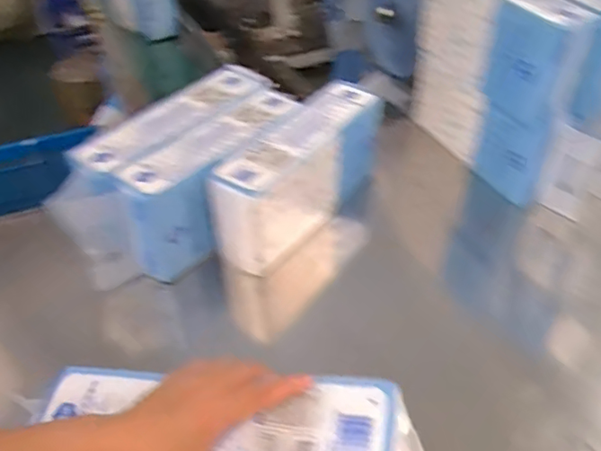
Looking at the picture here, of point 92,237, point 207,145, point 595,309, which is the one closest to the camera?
point 92,237

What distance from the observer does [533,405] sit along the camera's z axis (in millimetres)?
1071

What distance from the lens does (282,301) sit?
85.7cm

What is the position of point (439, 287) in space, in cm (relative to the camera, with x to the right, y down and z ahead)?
(29.2, 13.1, 111.3)

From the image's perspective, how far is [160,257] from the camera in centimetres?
77.6

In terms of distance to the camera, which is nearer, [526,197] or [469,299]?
[526,197]

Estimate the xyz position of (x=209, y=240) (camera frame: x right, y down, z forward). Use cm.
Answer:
(-13.5, 2.2, 80.5)

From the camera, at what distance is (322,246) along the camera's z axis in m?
0.897

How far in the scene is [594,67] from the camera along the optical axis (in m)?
0.745

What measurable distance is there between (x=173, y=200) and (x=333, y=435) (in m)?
0.432

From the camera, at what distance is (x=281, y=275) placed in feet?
2.710

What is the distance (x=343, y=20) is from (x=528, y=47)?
61.34 inches

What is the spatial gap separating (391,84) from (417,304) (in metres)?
0.723

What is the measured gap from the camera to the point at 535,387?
1074 mm

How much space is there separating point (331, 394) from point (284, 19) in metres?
2.477

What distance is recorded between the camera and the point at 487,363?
1.095 meters

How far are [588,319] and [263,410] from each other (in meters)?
0.846

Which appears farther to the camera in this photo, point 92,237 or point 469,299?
point 469,299

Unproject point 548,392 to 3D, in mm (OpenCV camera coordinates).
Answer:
(499, 336, 1060)

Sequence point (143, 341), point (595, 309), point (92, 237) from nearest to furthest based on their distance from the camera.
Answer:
point (92, 237) → point (143, 341) → point (595, 309)

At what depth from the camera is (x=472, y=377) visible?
1105 mm

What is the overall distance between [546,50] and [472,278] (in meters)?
0.480

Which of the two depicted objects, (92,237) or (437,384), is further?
(437,384)
